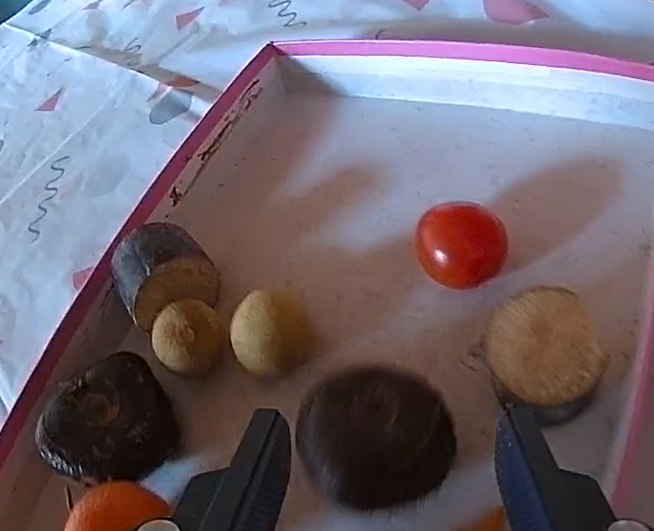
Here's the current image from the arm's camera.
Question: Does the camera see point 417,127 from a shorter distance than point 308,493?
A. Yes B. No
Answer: B.

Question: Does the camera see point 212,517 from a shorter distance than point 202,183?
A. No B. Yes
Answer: B.

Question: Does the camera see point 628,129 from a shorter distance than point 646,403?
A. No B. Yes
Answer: A.

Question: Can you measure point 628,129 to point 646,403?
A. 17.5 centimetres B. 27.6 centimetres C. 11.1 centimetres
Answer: C.

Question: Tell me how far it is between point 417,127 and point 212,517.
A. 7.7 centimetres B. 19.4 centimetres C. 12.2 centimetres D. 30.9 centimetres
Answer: B.

